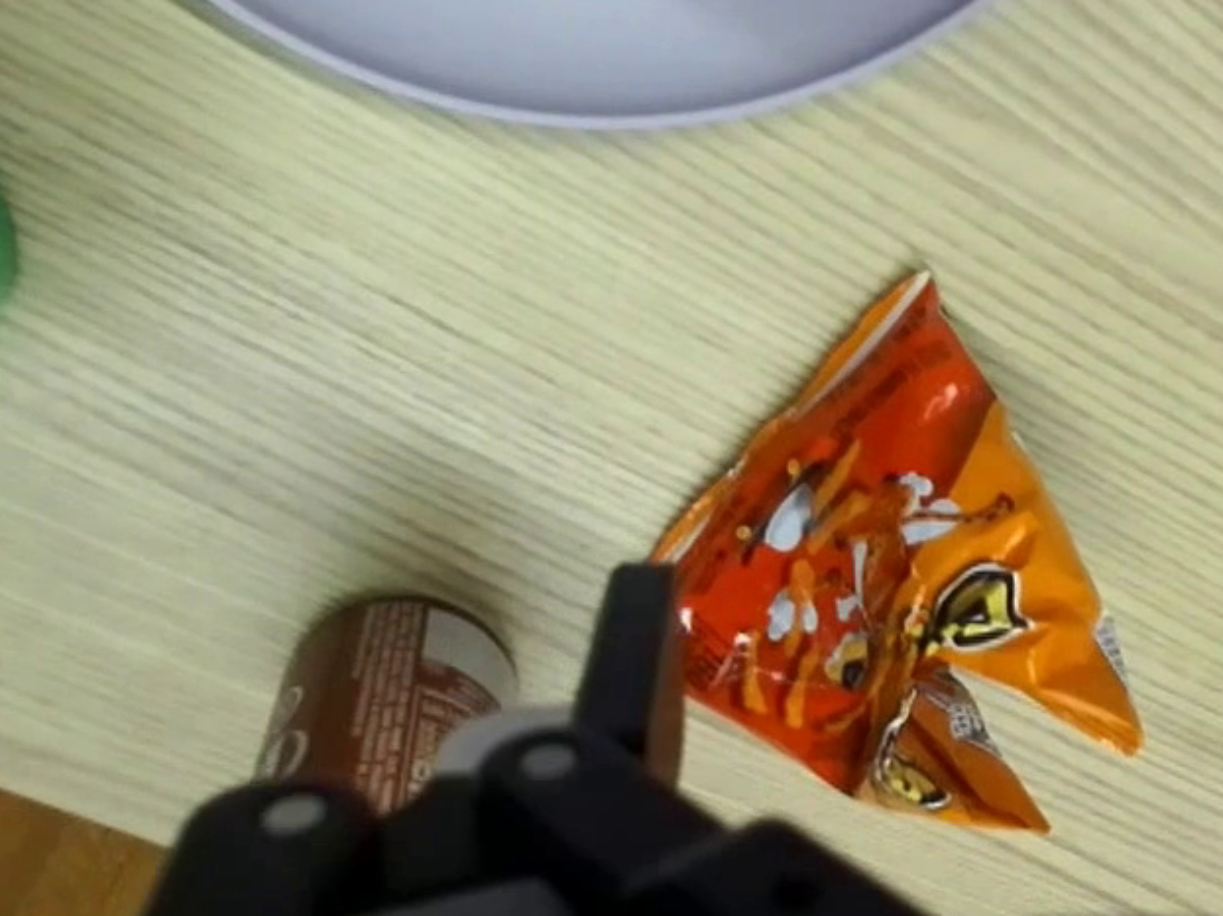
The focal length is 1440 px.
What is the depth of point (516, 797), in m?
0.11
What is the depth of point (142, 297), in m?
0.32
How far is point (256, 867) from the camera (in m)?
0.10
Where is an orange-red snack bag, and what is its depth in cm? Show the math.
Location: (875, 561)
Edges: (777, 415), (986, 825)
Span in the image = √((986 - 777)² + (825 - 415)²) = 460 px
Real span ≈ 10.6 cm
Depth = focal length × real span / span in the image = 1440 × 10.6 / 460 = 33.2 cm
